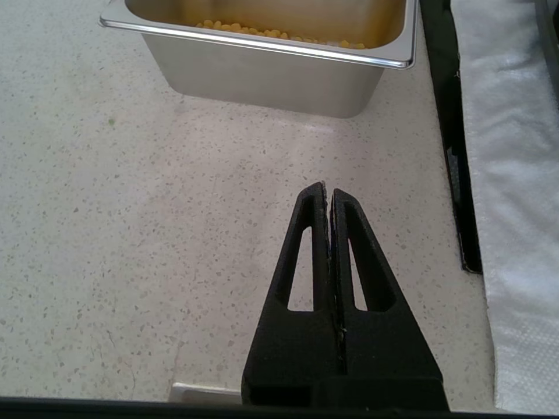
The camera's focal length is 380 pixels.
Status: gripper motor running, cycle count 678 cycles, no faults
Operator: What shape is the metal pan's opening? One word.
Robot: rectangular
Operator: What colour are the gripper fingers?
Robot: black
Operator: Need depth of the white cloth @ (542, 233) from the camera. Reply in plain English.
Robot: The camera sees the white cloth @ (542, 233) at a depth of 27.0 cm.
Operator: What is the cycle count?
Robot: The cycle count is 678 cycles.
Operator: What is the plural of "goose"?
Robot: geese
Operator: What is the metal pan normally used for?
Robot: holding food
Operator: Can you see whether the spot at (287, 58) or the spot at (183, 155) is farther from the camera? Reply in plain English.
Robot: Between the spot at (183, 155) and the spot at (287, 58), the one that lies farther from the camera is the spot at (183, 155).
